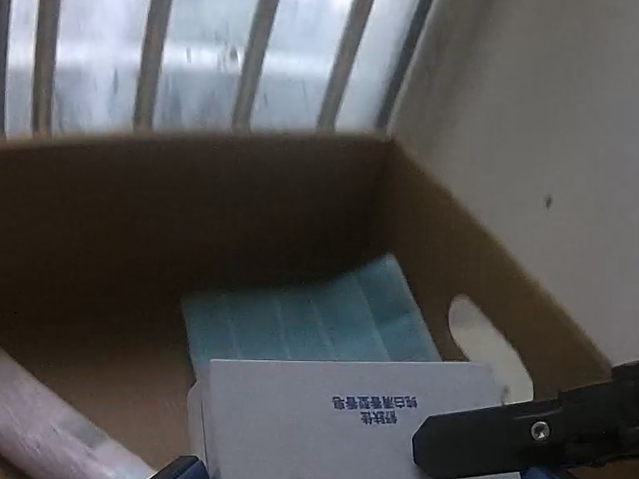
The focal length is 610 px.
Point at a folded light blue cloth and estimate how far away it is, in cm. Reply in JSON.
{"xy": [303, 319], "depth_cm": 36.3}
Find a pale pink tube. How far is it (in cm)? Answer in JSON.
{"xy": [28, 424], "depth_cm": 24.7}
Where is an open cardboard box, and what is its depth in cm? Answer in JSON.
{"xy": [85, 222], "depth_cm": 28.5}
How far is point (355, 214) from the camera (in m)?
0.368
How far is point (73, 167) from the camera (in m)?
0.264
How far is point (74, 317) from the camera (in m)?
0.319
